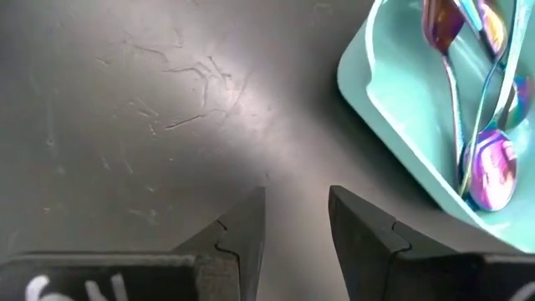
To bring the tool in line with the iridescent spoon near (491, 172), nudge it right.
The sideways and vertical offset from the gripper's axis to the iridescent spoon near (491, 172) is 0.169 m right and 0.036 m down.
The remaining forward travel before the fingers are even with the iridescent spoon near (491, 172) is 0.102 m.
